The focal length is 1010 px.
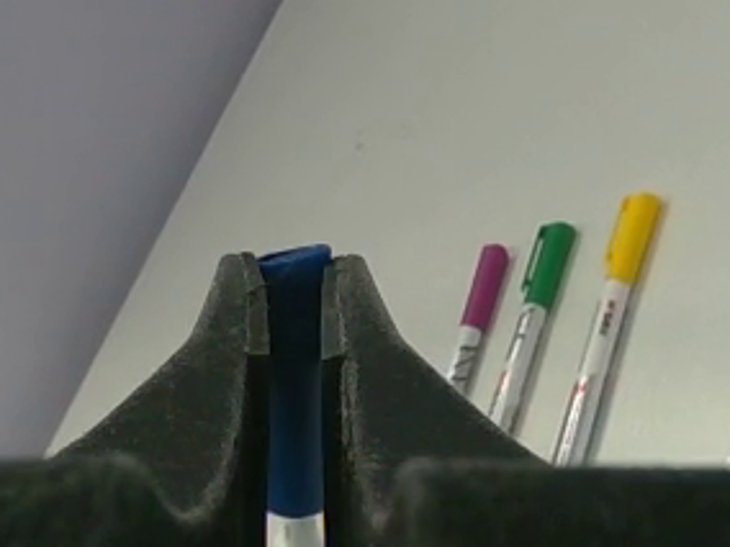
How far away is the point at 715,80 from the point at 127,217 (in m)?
0.52

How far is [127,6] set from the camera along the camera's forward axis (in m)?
0.82

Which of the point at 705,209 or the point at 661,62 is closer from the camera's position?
the point at 705,209

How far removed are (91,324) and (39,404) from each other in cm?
7.2

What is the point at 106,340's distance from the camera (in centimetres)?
77.7

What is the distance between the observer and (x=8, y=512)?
3.4cm

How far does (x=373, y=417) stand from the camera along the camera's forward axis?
88mm

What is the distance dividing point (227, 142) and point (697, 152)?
455 mm

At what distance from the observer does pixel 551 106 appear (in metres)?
0.51

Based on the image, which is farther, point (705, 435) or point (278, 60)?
point (278, 60)

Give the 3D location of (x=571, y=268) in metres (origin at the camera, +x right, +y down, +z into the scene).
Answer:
(0.088, -0.003, 0.439)

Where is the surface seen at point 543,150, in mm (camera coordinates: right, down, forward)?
(87, -61, 496)

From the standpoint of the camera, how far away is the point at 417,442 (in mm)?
82

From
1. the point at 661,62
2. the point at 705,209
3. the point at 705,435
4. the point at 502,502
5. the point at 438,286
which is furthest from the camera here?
the point at 438,286

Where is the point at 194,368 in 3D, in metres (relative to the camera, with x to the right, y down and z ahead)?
(-0.017, 0.009, 0.100)

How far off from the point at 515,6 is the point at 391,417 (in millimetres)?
530

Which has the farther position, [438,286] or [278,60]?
[278,60]

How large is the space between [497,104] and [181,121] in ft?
1.25

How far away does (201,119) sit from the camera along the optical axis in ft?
2.82

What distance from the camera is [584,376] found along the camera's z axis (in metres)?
0.39

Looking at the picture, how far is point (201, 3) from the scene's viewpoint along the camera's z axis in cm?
85.9

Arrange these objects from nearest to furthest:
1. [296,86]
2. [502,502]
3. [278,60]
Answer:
[502,502] < [296,86] < [278,60]

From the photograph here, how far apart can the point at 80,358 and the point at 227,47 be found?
29.6 centimetres
